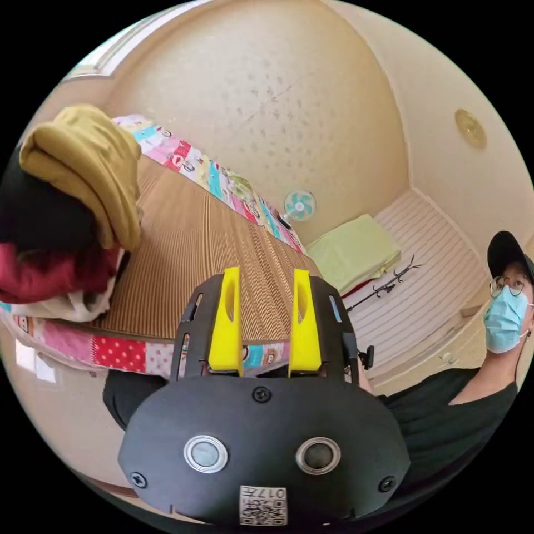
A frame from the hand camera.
From the camera's viewpoint, the farther of the green cover and the fan is the green cover.
The fan measures 0.35 m across.
Along the camera's viewing axis, the bamboo mat is 0.63 m out.
The actual distance between the green cover and the fan is close to 1.20 m.
